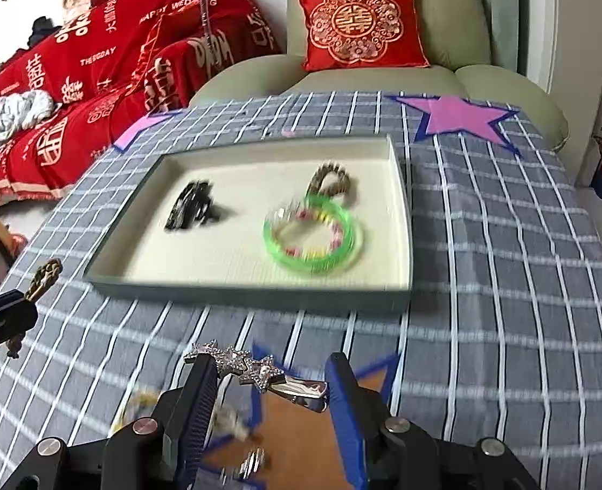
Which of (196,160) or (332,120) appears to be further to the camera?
(332,120)

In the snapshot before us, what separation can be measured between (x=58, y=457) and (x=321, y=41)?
114.7 cm

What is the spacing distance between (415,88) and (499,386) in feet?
2.53

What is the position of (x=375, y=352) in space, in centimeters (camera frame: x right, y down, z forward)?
(5.3, 7.3, 21.8)

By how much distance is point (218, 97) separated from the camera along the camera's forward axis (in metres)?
0.80

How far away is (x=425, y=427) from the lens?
17.6 centimetres

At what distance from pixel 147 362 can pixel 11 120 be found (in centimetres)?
220.0

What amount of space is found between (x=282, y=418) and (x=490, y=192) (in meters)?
0.30

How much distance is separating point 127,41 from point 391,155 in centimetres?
169.0

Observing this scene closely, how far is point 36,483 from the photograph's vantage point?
1.63 inches

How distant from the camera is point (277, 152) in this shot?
383 millimetres

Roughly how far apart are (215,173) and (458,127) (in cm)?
34.1

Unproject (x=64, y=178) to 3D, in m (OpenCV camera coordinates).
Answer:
(-1.115, -0.354, 1.275)

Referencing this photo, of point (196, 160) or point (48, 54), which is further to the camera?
point (48, 54)

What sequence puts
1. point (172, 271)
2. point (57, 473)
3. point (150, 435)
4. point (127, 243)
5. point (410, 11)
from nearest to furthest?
point (57, 473) → point (150, 435) → point (172, 271) → point (127, 243) → point (410, 11)

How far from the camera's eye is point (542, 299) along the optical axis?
0.732ft

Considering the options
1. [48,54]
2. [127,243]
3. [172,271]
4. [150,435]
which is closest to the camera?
[150,435]

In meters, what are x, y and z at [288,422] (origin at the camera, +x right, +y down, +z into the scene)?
(-0.007, 0.113, 0.191)

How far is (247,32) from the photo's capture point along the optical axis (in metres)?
1.30

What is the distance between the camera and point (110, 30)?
1.30m

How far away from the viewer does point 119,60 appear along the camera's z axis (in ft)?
4.50

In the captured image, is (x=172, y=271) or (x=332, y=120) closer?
(x=172, y=271)

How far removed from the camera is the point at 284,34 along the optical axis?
149.5 centimetres
